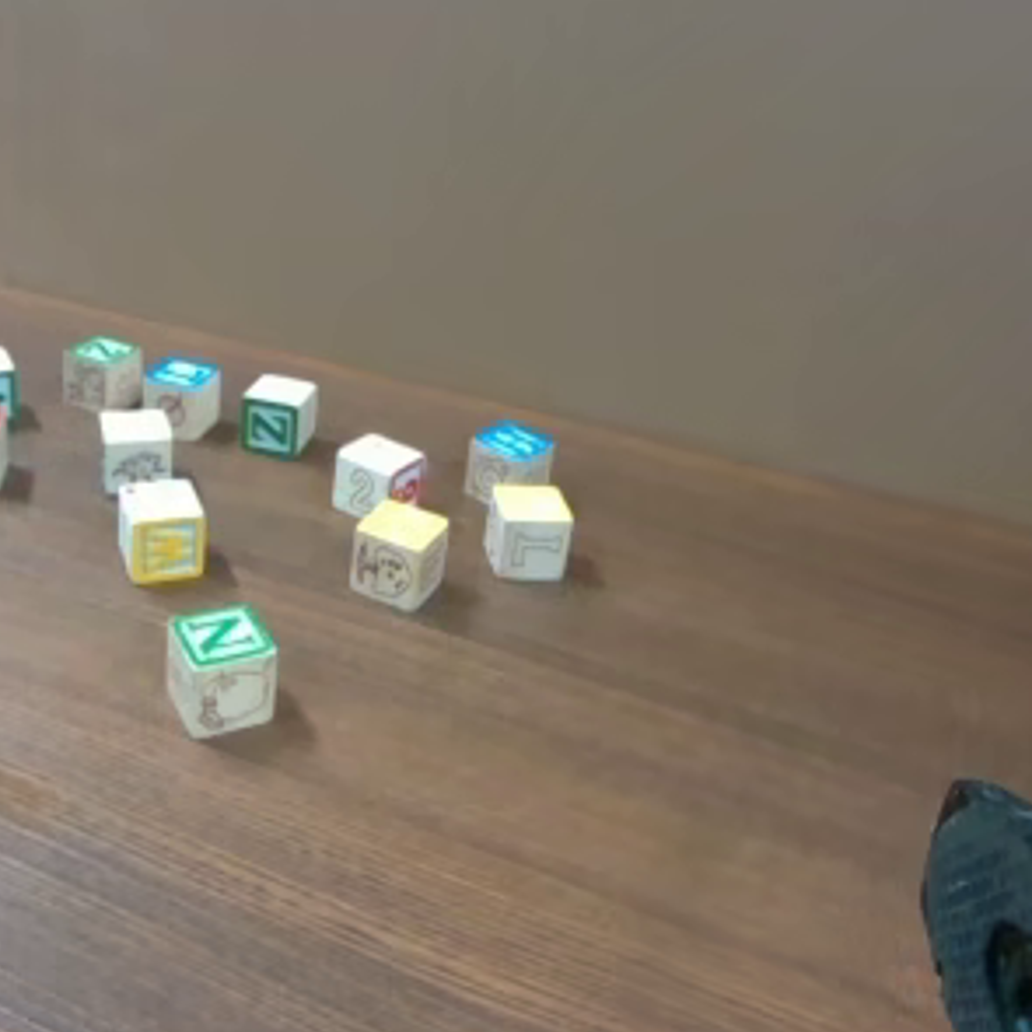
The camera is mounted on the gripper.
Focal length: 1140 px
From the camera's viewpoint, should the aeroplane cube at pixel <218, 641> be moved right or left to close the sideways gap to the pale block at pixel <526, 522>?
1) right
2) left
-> 1
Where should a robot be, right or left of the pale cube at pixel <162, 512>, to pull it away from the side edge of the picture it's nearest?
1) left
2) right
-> 2
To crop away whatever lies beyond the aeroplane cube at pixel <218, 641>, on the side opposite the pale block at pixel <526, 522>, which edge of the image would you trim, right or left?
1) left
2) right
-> 1
